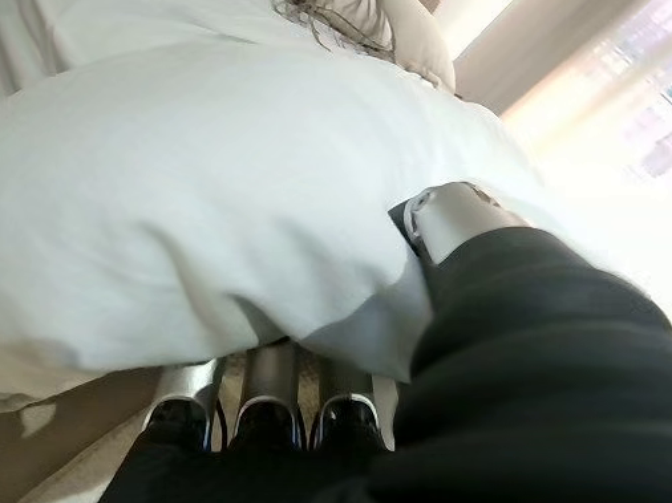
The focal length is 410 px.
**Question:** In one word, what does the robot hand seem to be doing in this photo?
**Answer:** Grasping

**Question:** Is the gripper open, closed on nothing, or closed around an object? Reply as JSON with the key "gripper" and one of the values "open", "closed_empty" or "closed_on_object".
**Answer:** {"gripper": "closed_on_object"}

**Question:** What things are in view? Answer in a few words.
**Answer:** White pillow, robot hand, fringed fabric, bright window

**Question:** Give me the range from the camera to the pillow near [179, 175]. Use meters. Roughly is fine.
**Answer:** about 0.09 m

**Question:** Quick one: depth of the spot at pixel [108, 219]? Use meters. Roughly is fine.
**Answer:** about 0.08 m

